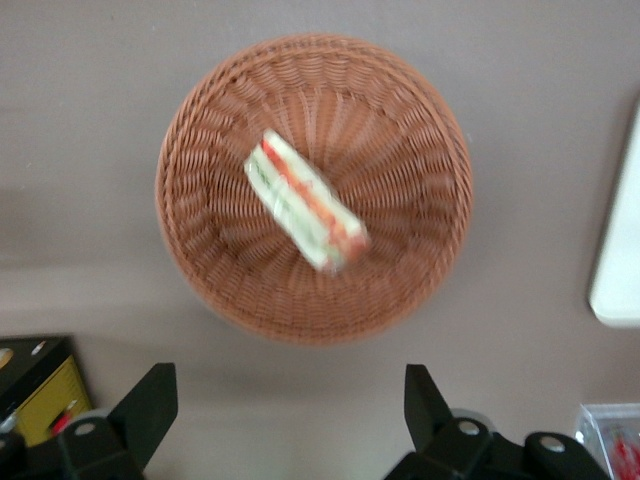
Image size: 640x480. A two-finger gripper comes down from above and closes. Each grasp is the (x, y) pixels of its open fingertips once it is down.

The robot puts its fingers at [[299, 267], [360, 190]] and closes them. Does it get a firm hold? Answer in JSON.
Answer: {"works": true}

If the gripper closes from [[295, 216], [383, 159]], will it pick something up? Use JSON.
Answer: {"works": false, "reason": "finger_hits_object"}

